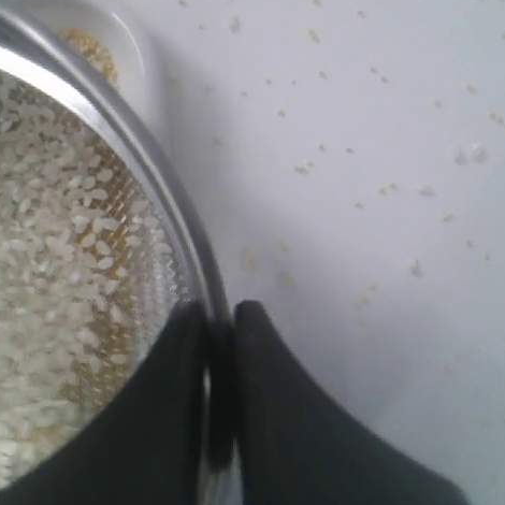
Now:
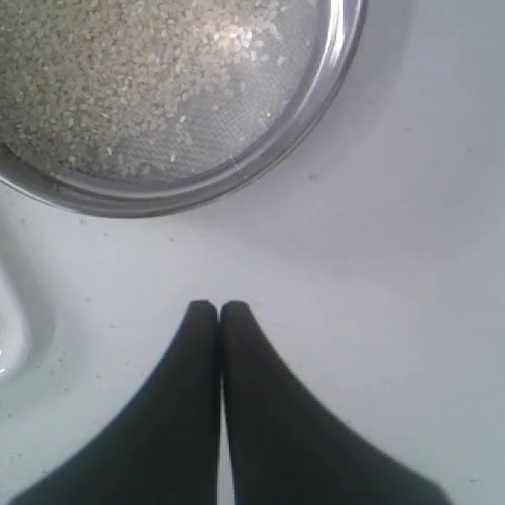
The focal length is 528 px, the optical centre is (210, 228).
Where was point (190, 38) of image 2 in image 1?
out of view
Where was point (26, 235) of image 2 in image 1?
out of view
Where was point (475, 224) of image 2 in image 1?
out of view
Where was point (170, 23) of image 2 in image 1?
out of view
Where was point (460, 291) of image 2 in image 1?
out of view
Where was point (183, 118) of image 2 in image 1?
out of view
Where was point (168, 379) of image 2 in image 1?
on the gripper
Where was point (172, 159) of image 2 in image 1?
out of view
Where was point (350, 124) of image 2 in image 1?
out of view
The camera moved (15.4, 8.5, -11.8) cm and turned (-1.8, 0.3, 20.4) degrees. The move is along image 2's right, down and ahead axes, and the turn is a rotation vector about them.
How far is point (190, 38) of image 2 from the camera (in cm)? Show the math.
Match in image 1: out of view, so can't triangulate
Estimated depth ≈ 27.3 cm
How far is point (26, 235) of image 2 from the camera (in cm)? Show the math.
Match in image 1: out of view, so can't triangulate
Estimated depth ≈ 28.2 cm
